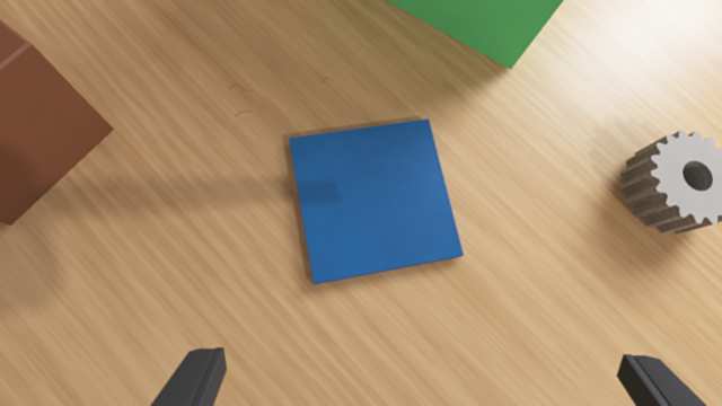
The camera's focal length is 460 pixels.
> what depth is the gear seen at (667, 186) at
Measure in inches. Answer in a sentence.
Its depth is about 7 inches.
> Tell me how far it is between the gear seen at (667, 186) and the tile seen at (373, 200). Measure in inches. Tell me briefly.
5 inches or so.
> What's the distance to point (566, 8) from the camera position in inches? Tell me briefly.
9 inches or so.
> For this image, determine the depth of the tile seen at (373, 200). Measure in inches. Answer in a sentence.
It's about 7 inches away.
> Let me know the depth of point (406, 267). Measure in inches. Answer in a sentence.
The camera is 7 inches from point (406, 267).
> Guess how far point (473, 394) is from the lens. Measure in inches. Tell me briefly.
Looks like 7 inches.
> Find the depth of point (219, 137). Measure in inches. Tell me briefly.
About 7 inches.
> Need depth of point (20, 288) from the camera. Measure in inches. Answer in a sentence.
It's about 6 inches away.
